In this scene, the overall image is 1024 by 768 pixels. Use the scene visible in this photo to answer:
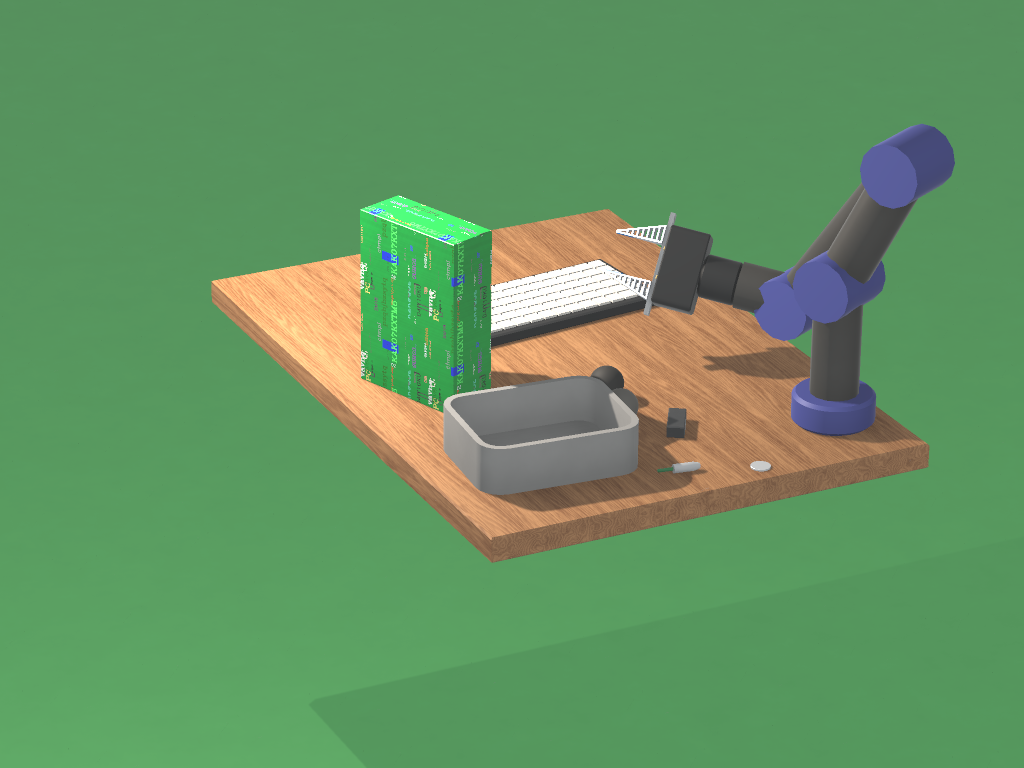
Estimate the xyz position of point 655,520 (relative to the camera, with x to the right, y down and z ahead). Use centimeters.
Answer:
(15.4, 14.7, 438.7)

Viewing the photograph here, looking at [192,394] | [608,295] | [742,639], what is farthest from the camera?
[192,394]

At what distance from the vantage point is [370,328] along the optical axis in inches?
182.03

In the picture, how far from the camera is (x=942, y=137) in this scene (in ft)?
14.43

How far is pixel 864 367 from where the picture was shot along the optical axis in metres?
6.37

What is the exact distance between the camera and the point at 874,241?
4.43 metres

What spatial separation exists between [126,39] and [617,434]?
3.46 metres

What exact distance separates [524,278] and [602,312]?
12.4cm

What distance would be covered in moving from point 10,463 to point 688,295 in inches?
66.21

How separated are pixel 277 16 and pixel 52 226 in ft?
3.64

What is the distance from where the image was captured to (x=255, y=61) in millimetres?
7593

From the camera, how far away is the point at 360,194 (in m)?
7.00

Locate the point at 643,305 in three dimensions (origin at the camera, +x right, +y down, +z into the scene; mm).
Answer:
(156, -93, 4847)

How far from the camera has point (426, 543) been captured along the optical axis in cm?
580.1

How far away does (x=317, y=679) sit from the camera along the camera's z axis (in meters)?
5.43

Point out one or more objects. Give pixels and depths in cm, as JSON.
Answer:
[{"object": "box", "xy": [424, 301], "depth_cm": 454.5}, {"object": "plug", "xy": [682, 467], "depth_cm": 444.1}]

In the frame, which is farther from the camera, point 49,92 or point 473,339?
point 49,92

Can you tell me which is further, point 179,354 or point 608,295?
point 179,354
